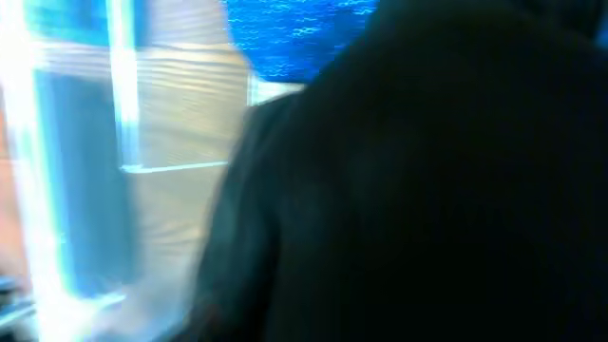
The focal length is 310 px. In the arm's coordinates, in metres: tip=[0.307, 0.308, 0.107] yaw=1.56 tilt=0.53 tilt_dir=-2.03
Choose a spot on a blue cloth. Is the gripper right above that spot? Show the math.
Blue cloth: pixel (70, 20)
Going straight down, the gripper lands at: (387, 191)
Error right in the picture: about -0.353 m
Error up in the picture: about 0.143 m
Picture right, in the arm's axes = (cos(yaw), sin(yaw)) = (cos(1.56), sin(1.56)) = (0.011, 1.000)
Picture up, in the arm's axes = (-sin(yaw), cos(yaw)) = (-1.000, 0.011)
Move = error right * picture right + error up * picture up = -0.353 * (0.011, 1.000) + 0.143 * (-1.000, 0.011) = (-0.147, -0.351) m
Target = tip + move = (0.307, 0.308) + (-0.147, -0.351) = (0.160, -0.043) m
Distance to move = sqrt((-0.147)^2 + (-0.351)^2) = 0.381 m
Lined up (within 0.02 m)? 0.381 >= 0.02, so no
